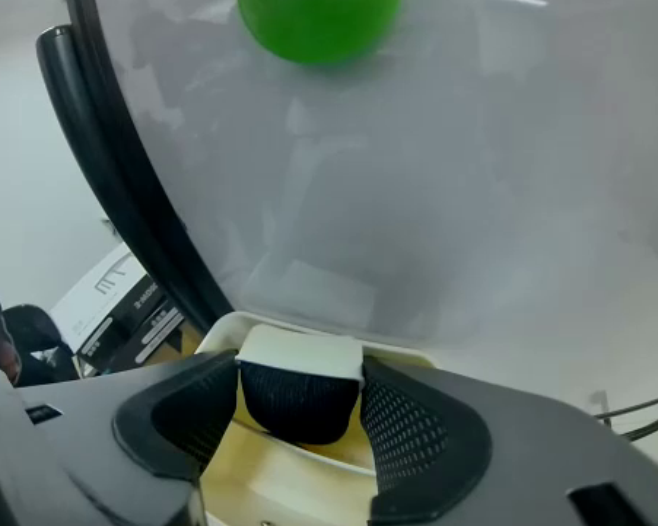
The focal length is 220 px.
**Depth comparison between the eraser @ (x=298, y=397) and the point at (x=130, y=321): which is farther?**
the point at (x=130, y=321)

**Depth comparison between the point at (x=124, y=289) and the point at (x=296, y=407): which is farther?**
the point at (x=124, y=289)

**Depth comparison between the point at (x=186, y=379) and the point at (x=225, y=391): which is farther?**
the point at (x=225, y=391)

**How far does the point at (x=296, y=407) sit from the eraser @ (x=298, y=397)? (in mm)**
6 mm

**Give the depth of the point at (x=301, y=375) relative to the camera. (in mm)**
88 mm

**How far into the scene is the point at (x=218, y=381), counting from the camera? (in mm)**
84 mm

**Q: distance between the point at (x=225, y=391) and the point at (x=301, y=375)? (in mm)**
38 mm

